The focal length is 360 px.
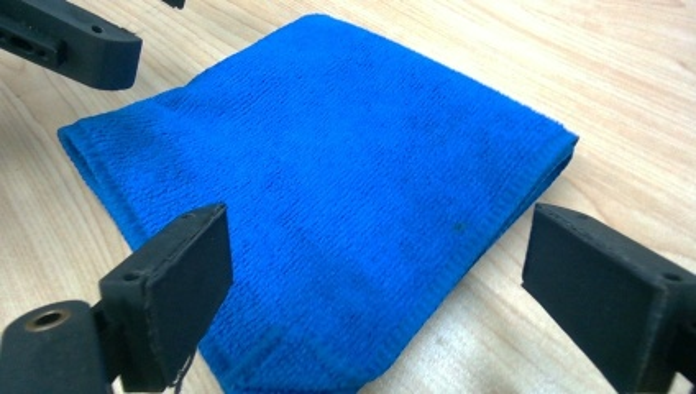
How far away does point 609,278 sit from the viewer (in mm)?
65

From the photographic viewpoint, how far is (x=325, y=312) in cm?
11.1

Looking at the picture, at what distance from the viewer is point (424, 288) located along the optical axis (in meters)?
0.111

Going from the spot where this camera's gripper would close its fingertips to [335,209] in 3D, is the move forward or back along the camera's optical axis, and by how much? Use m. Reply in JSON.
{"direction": "forward", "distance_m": 0.019}

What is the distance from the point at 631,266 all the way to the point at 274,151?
12.1 cm

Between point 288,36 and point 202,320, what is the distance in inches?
6.04

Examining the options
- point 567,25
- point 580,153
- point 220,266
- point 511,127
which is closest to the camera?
point 220,266

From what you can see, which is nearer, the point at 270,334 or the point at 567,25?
the point at 270,334

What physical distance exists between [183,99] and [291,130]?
5.4 cm

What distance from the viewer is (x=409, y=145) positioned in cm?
14.1

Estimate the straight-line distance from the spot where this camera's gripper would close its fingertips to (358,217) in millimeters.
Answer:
17

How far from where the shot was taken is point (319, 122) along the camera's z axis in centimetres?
15.4

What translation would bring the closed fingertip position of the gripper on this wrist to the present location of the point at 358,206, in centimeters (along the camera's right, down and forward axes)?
(-0.5, -0.3, 1.9)

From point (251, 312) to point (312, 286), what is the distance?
20 millimetres

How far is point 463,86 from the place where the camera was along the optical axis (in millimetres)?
147

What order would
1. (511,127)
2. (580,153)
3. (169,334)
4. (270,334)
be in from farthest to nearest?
(580,153) > (511,127) > (270,334) > (169,334)

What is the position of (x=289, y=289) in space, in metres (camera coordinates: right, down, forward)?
(-0.019, 0.030, 0.116)

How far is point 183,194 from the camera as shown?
0.130m

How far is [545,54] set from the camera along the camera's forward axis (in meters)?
0.187

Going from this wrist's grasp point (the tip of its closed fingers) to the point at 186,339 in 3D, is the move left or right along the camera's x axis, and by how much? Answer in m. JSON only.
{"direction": "left", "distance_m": 0.040}

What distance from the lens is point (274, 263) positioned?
12.2cm

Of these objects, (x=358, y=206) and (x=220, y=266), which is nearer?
(x=220, y=266)

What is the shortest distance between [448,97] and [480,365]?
3.91 inches

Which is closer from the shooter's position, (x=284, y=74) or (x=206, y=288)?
(x=206, y=288)

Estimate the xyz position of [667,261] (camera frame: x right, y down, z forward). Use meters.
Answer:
(0.056, 0.012, 0.062)

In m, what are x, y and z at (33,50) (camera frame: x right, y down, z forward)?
(-0.111, -0.052, 0.126)
